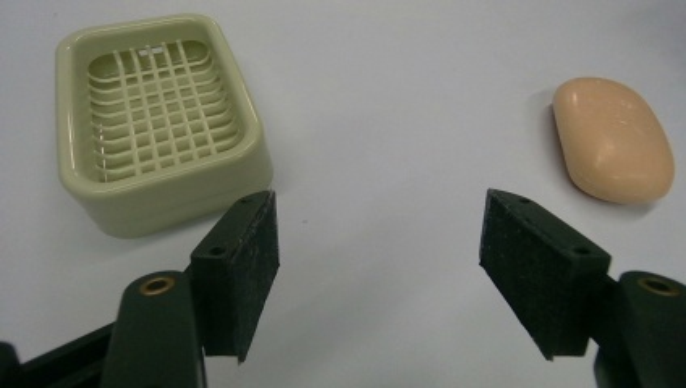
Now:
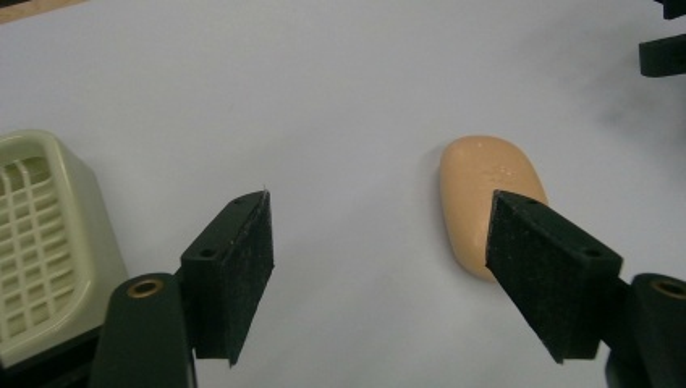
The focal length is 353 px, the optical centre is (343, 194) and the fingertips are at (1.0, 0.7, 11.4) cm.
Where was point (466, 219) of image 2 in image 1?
[583, 147]
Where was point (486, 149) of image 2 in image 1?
[599, 93]
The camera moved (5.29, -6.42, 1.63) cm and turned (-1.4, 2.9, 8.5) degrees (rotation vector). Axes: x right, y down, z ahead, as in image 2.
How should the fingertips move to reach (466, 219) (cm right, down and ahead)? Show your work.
Same point in image 1: (583, 147)
Lens distortion: small
Without the rotation = (583, 147) rotated by (1.4, -2.9, -8.5) degrees = (549, 107)
Disparity in y = 107 − 219 = -112 px
Pixels from centre = 107 − 194 = -87 px
Depth = (focal length × move down − pixels from centre × move ahead) / disparity = (353 × (-6.42) − (-87) × 1.63) / (-112) = (-2266.26 − (-141.81)) / (-112) = -2124.45 / (-112) = 19.0 cm
Right of the camera = (x − centre x) × depth / focal length = (466 − 343) × 19.0 / 353 = 6.6 cm
Down from the camera = (y − centre y) × depth / focal length = (219 − 194) × 19.0 / 353 = 1.3 cm
From the fingertips = (right, down, depth) − fingertips = (6.6, 1.3, 19.0) − (1.0, 0.7, 11.4) = (5.6, 0.6, 7.6) cm
Between the fingers? no
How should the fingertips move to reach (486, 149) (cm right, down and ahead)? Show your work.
Same point in image 1: (599, 93)
Lens distortion: small
Without the rotation = (599, 93) rotated by (1.4, -2.9, -8.5) degrees = (557, 53)
Disparity in y = 53 − 149 = -96 px
Pixels from centre = 53 − 194 = -141 px
Depth = (focal length × move down − pixels from centre × move ahead) / disparity = (353 × (-6.42) − (-141) × 1.63) / (-96) = (-2266.26 − (-229.83)) / (-96) = -2036.43 / (-96) = 21.2 cm
Right of the camera = (x − centre x) × depth / focal length = (486 − 343) × 21.2 / 353 = 8.6 cm
Down from the camera = (y − centre y) × depth / focal length = (149 − 194) × 21.2 / 353 = -2.7 cm
From the fingertips = (right, down, depth) − fingertips = (8.6, -2.7, 21.2) − (1.0, 0.7, 11.4) = (7.6, -3.4, 9.8) cm
Between the fingers? no
